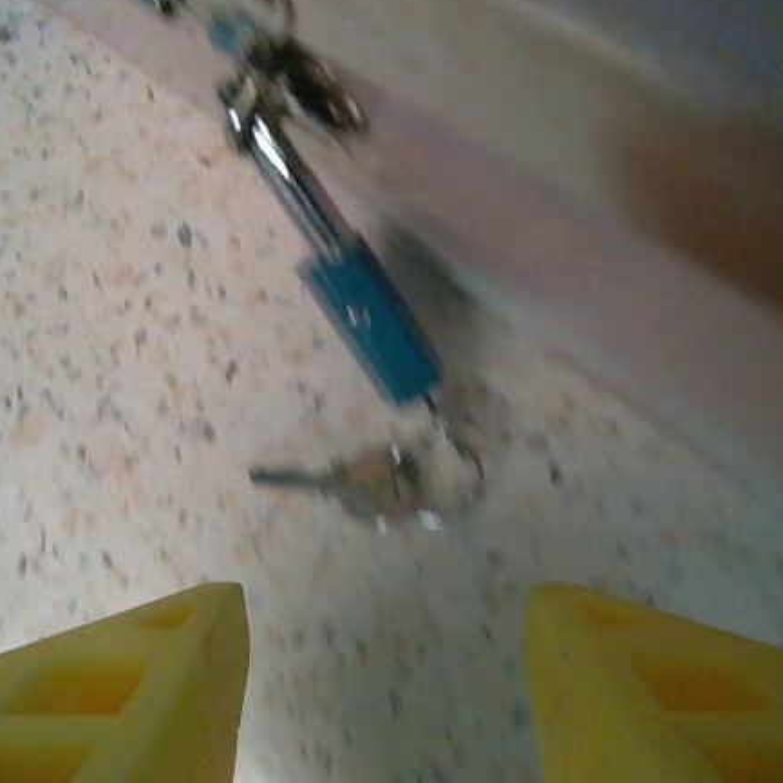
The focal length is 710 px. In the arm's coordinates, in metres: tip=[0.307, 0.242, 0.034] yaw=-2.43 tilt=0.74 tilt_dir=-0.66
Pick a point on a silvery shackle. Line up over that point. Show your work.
Silvery shackle: pixel (277, 154)
Spot straight below the gripper: (409, 605)
Gap right in the picture: about -0.006 m
Gap up in the picture: about 0.053 m
Picture right, in the arm's axes = (cos(yaw), sin(yaw)) = (cos(-2.43), sin(-2.43)) = (-0.757, -0.653)
Picture up, in the arm's axes = (-sin(yaw), cos(yaw)) = (0.653, -0.757)
Move = gap right * picture right + gap up * picture up = -0.006 * (-0.757, -0.653) + 0.053 * (0.653, -0.757) = (0.039, -0.036) m
New position = tip + move = (0.307, 0.242) + (0.039, -0.036) = (0.346, 0.206) m
Distance to move = sqrt(0.039^2 + (-0.036)^2) = 0.053 m
Lined up to begin with (within 0.02 m)? 0.053 >= 0.02, so no
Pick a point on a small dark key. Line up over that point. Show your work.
Small dark key: pixel (337, 480)
Spot straight below the gripper: (409, 605)
Gap right in the picture: about -0.011 m
Gap up in the picture: about 0.020 m
Picture right, in the arm's axes = (cos(yaw), sin(yaw)) = (cos(-2.43), sin(-2.43)) = (-0.757, -0.653)
Picture up, in the arm's axes = (-sin(yaw), cos(yaw)) = (0.653, -0.757)
Move = gap right * picture right + gap up * picture up = -0.011 * (-0.757, -0.653) + 0.020 * (0.653, -0.757) = (0.021, -0.008) m
New position = tip + move = (0.307, 0.242) + (0.021, -0.008) = (0.328, 0.234) m
Distance to move = sqrt(0.021^2 + (-0.008)^2) = 0.022 m
Lined up to begin with (within 0.02 m)? 0.022 >= 0.02, so no
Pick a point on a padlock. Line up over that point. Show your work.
Padlock: pixel (371, 328)
Spot straight below the gripper: (409, 605)
Gap right in the picture: about 0.000 m
Gap up in the picture: about 0.038 m
Picture right, in the arm's axes = (cos(yaw), sin(yaw)) = (cos(-2.43), sin(-2.43)) = (-0.757, -0.653)
Picture up, in the arm's axes = (-sin(yaw), cos(yaw)) = (0.653, -0.757)
Move = gap right * picture right + gap up * picture up = 0.000 * (-0.757, -0.653) + 0.038 * (0.653, -0.757) = (0.025, -0.029) m
New position = tip + move = (0.307, 0.242) + (0.025, -0.029) = (0.332, 0.213) m
Distance to move = sqrt(0.025^2 + (-0.029)^2) = 0.038 m
Lined up to begin with (within 0.02 m)? 0.038 >= 0.02, so no
